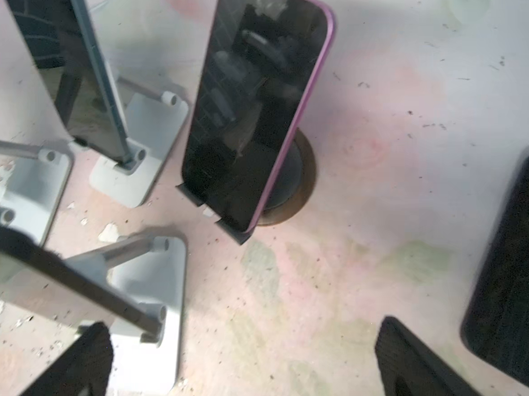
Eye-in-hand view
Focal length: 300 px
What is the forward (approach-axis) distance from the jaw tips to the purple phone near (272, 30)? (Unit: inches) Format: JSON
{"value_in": 4.4}

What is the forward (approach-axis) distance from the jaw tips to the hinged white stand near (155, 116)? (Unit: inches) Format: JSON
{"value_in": 9.1}

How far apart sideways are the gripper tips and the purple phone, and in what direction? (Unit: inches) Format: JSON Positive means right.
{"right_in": 0.7}

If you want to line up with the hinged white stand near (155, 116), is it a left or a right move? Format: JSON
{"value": "left"}

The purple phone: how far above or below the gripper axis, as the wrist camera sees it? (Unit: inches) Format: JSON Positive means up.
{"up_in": 2.9}

